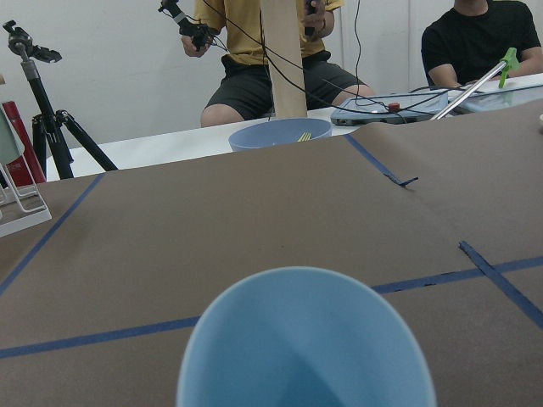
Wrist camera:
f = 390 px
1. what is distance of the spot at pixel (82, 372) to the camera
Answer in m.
The spot at pixel (82, 372) sits about 0.255 m away.
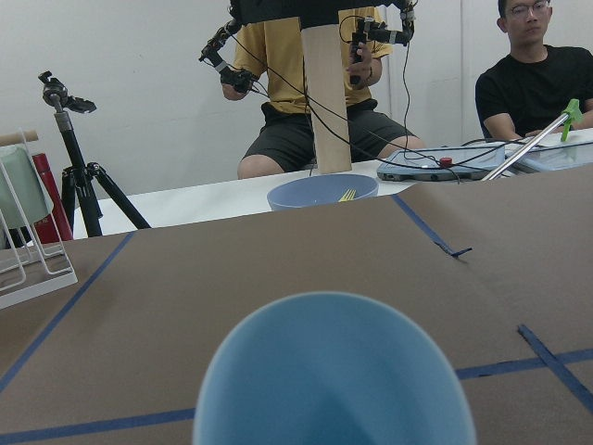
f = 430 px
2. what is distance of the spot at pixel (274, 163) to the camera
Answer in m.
The spot at pixel (274, 163) sits about 1.387 m away.
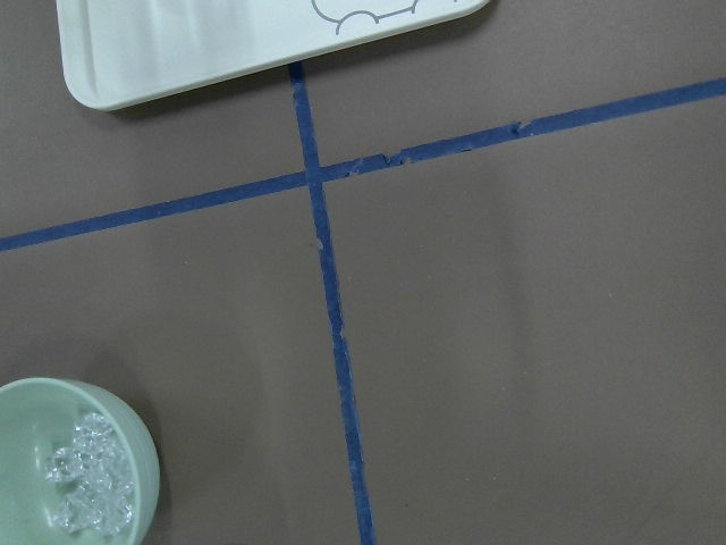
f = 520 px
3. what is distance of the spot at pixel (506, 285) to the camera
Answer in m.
The spot at pixel (506, 285) sits about 0.318 m away.
